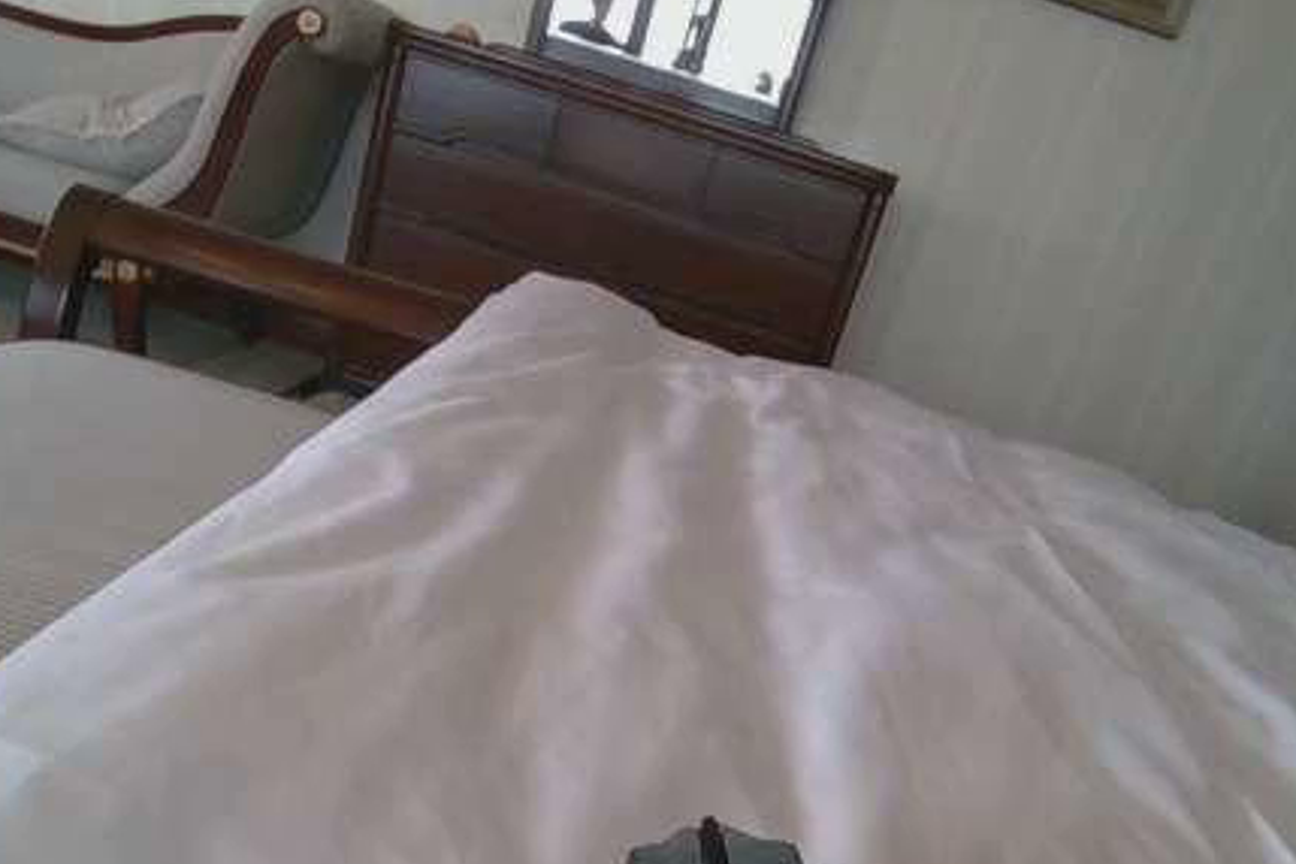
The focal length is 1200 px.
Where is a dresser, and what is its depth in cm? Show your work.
Pixel: (518, 164)
Endpoints: (372, 147), (868, 253)
Size in the image = √((868 − 372)² + (253 − 147)²) = 507 px
Physical size ≈ 113.1 cm
Depth = focal length × physical size / size in the image = 1200 × 113.1 / 507 = 267.7 cm
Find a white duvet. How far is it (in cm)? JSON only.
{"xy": [617, 581], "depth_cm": 54.4}
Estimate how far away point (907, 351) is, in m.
3.221
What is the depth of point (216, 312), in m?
3.133
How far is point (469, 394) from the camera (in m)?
0.749
